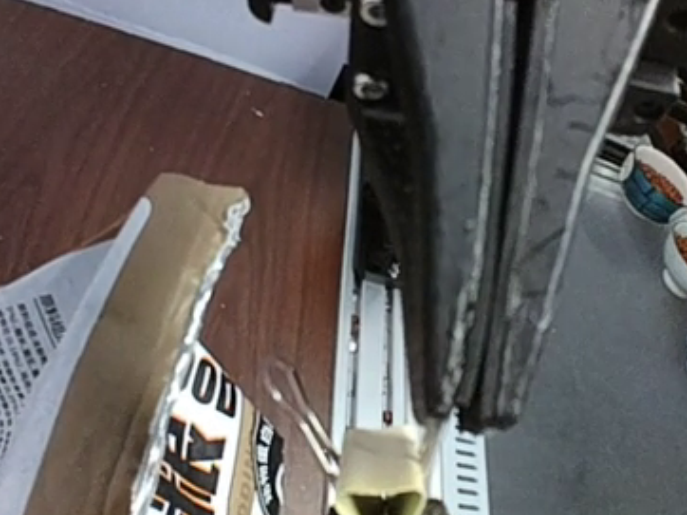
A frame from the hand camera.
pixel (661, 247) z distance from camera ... 774 millimeters
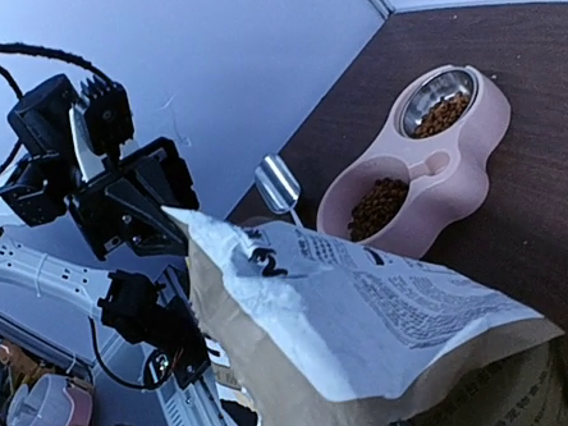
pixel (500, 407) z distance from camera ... 157 millimeters
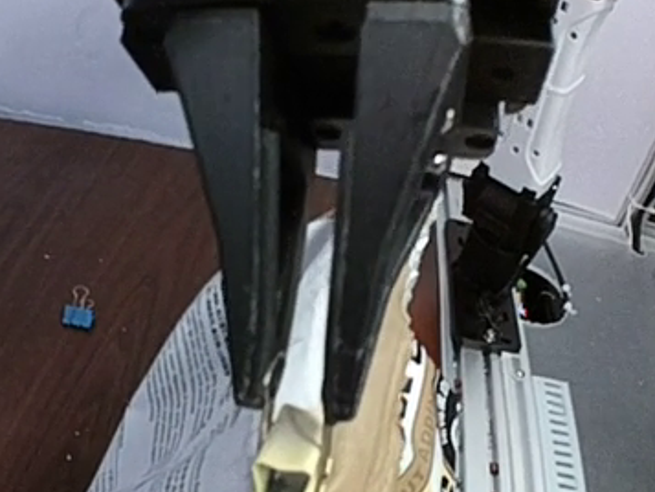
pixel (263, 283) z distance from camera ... 116 millimeters
